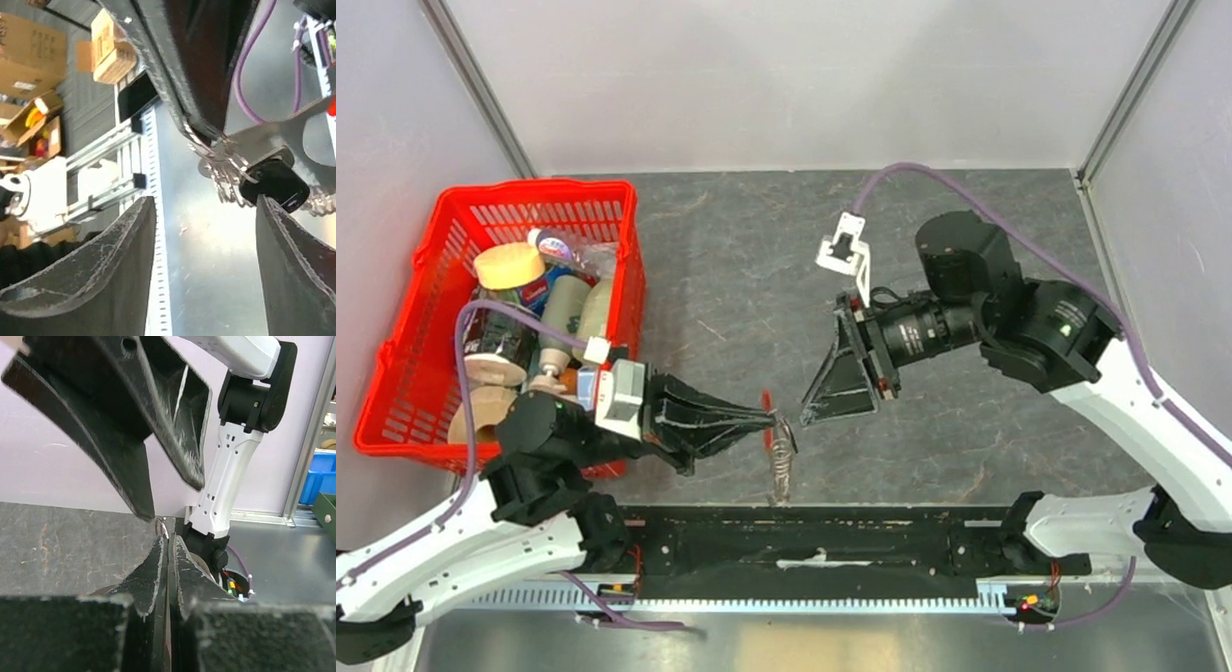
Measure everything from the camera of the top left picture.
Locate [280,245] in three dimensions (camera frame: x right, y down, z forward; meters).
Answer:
(0.025, 0.017, 0.098)

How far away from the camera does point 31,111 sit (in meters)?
2.973

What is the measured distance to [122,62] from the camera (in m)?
0.885

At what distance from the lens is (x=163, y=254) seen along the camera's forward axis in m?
0.760

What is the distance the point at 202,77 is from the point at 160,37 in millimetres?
21

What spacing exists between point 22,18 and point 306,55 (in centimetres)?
277.7

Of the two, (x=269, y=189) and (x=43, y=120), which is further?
(x=43, y=120)

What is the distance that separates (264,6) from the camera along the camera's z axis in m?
0.659

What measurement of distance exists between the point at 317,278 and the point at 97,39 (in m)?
0.923

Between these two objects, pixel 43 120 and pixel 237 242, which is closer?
pixel 237 242

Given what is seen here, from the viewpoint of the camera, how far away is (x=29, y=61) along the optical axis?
291.3 centimetres

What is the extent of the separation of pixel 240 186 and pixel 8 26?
10.043ft

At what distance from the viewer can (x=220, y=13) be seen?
184mm

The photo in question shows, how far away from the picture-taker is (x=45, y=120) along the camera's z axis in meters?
2.942

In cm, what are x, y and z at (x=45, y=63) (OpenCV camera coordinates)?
(-78.9, -68.5, 298.7)

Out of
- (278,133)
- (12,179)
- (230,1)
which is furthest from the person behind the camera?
(12,179)

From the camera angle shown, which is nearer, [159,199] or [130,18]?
[130,18]

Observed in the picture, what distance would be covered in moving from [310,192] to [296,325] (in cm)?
9.3

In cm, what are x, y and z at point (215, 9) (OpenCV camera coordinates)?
(2.0, -6.5, 18.1)

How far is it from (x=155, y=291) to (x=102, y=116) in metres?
1.908

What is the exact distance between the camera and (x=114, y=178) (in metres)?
0.901

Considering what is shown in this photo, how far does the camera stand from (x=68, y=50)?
3107 millimetres

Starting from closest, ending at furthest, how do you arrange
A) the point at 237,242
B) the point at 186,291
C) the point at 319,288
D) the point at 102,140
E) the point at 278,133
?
the point at 319,288 < the point at 278,133 < the point at 237,242 < the point at 186,291 < the point at 102,140
